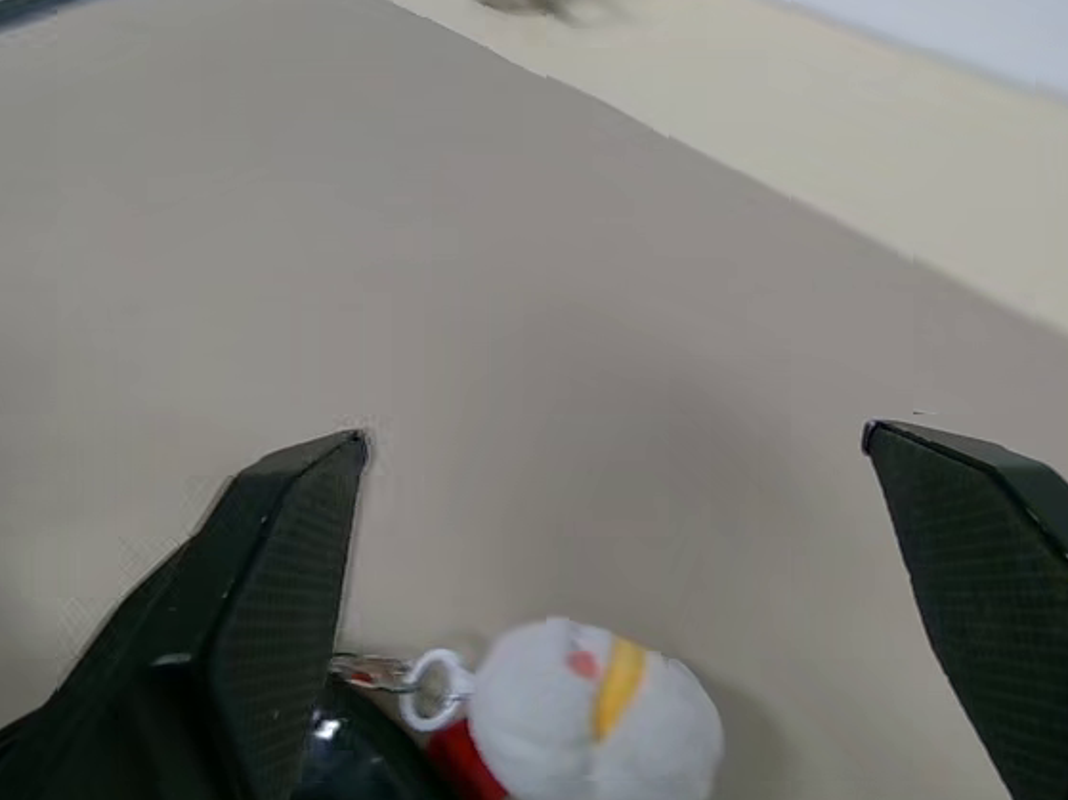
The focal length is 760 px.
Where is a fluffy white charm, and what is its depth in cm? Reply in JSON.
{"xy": [595, 728], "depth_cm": 17.9}
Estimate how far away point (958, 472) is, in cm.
8.3
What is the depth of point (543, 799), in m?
0.178
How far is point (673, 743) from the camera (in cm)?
17.9
